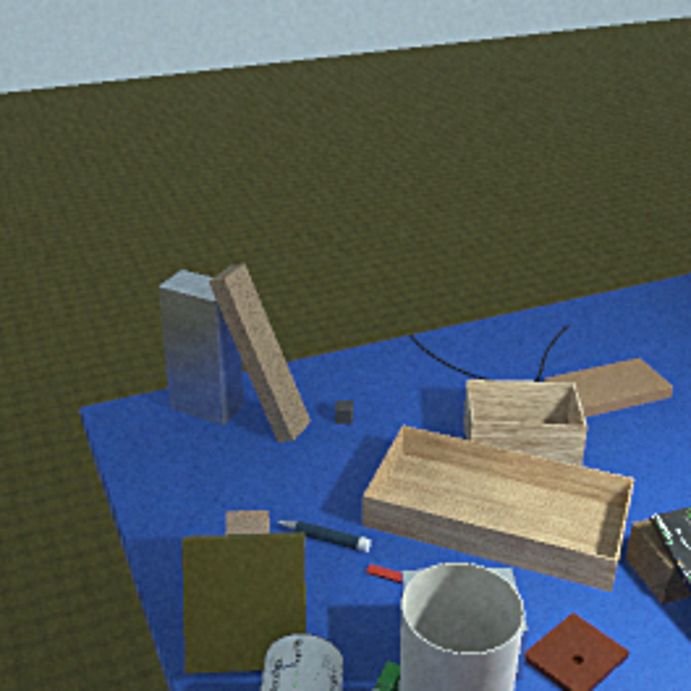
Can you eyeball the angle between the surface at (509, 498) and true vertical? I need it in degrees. 90 degrees
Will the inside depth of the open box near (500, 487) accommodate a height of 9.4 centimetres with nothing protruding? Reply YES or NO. NO
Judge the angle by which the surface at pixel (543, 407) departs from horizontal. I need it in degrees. 89 degrees
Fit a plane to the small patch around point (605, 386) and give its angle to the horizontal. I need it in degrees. 1 degree
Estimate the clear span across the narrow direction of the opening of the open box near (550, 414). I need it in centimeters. 9.1 centimetres
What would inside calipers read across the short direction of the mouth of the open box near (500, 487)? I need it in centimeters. 14.2 centimetres
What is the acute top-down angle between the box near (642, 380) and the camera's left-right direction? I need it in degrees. 21 degrees
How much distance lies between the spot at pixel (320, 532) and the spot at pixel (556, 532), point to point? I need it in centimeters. 27.3 centimetres
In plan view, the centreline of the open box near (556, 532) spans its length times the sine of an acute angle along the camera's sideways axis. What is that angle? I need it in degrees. 69 degrees
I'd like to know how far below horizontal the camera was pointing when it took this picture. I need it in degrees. 32 degrees
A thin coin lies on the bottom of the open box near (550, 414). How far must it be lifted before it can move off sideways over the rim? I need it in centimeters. 6.2 centimetres
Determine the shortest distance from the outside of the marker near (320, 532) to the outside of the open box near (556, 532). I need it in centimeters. 2.9 centimetres
